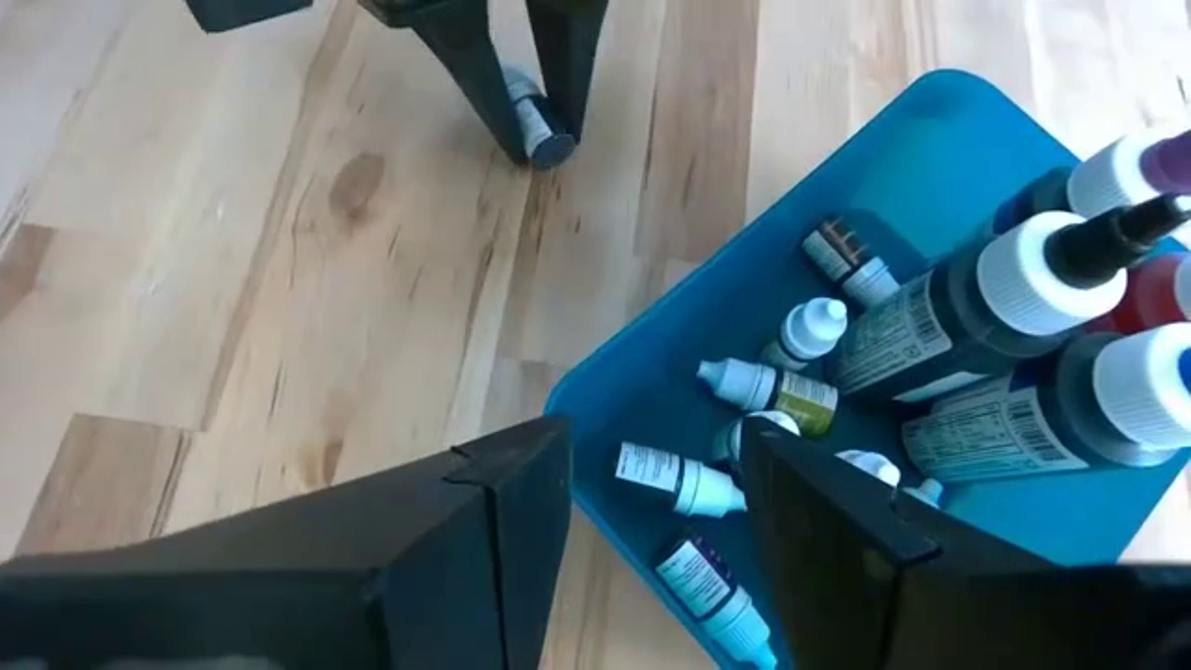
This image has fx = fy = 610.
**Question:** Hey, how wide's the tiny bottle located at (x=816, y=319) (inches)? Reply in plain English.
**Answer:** Looks like 0.7 inches.

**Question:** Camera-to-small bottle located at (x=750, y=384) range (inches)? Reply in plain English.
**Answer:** Approximately 7.9 inches.

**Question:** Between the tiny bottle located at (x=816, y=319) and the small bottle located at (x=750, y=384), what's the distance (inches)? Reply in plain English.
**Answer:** Somewhere around 1.2 inches.

